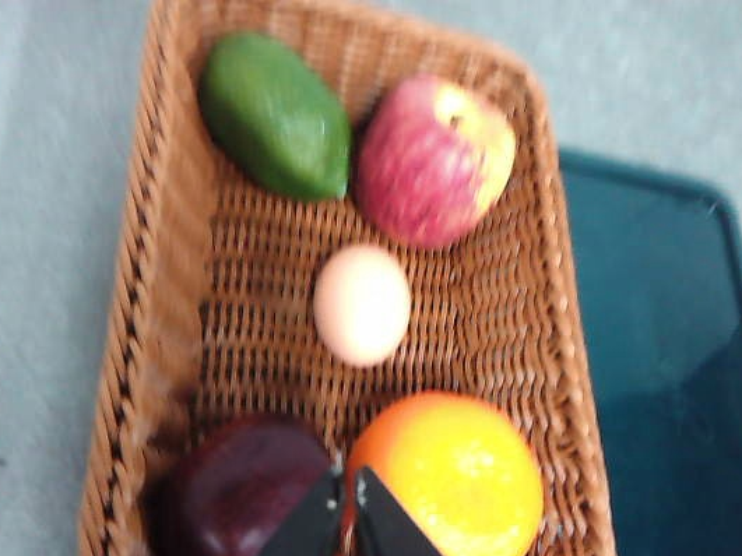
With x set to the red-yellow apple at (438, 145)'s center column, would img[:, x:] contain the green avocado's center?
no
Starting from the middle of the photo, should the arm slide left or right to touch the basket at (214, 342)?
left
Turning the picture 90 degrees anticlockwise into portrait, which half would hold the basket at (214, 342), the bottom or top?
bottom
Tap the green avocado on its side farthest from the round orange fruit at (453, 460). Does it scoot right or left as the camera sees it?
right
